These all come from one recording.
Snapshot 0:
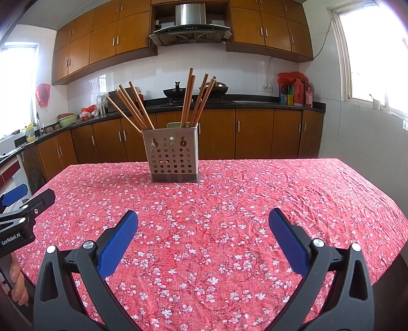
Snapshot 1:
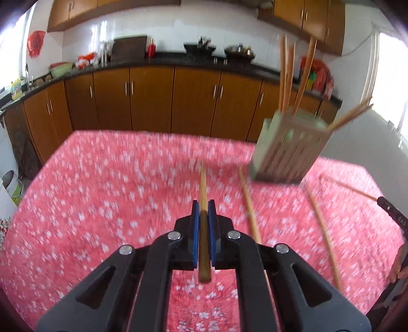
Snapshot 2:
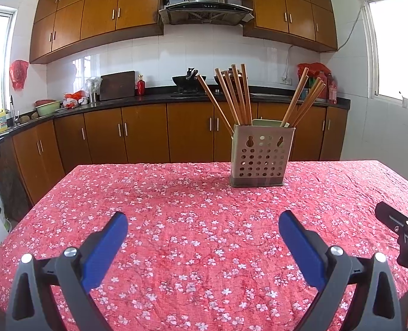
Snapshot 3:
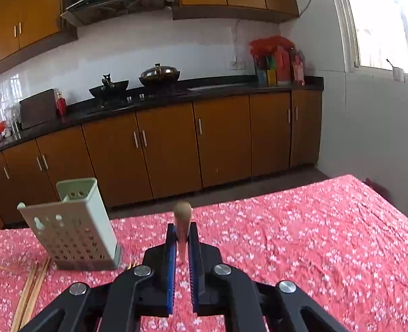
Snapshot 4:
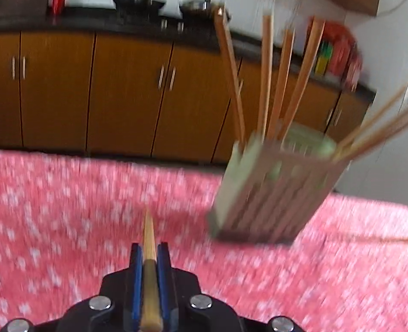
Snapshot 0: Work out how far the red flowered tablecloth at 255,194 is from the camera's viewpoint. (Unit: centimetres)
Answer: It's roughly 34.9 cm from the lens.
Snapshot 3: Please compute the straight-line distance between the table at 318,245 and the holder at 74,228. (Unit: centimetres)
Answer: My estimate is 39.3 cm.
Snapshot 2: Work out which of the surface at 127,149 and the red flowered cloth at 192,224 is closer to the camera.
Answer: Closer: the red flowered cloth at 192,224
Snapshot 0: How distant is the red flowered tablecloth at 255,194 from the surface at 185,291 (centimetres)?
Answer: It's about 26.1 cm.
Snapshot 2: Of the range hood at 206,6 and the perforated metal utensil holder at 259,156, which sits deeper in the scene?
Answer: The more distant is the range hood.
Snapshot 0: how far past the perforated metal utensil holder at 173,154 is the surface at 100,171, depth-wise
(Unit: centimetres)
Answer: My estimate is 9.4 cm.
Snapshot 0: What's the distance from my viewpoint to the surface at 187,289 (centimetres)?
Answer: About 15.4 cm.
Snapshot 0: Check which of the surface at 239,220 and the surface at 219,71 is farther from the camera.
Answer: I think the surface at 219,71.
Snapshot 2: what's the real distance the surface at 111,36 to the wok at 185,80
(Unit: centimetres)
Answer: The distance is about 95.3 cm.
